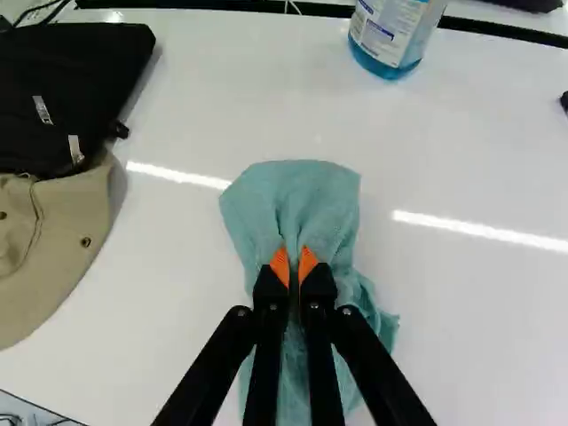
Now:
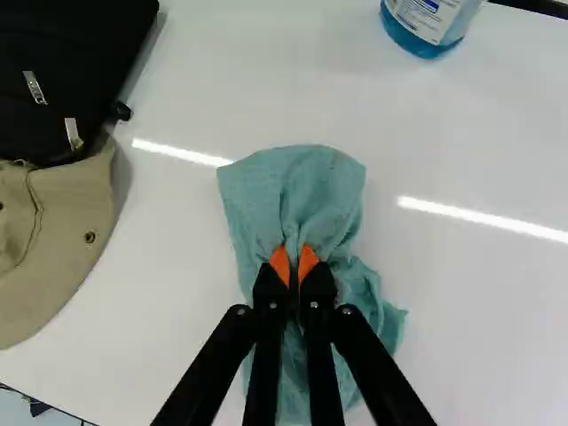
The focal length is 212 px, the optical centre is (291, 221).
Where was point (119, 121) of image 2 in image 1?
[118, 138]
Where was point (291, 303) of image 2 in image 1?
moved
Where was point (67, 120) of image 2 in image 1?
[70, 137]
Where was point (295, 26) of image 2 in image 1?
[276, 55]
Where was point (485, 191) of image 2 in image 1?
[446, 190]
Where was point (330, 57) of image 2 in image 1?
[306, 80]
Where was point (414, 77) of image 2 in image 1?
[379, 95]
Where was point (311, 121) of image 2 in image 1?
[290, 134]
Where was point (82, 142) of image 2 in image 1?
[83, 156]
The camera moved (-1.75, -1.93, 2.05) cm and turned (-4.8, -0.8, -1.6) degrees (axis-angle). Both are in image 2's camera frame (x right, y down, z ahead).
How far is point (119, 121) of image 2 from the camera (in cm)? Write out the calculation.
Same point in image 1: (118, 138)
Lens distortion: small
Without the rotation = (118, 138) rotated by (4.8, 0.8, 1.6) degrees = (119, 113)
Disparity in y = 113 - 121 = -8 px, too small to triangulate
Depth by eye: about 25.7 cm
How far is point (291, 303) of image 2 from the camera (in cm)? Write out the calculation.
Same point in image 1: it moved, so can't triangulate
Depth by eye: about 14.0 cm
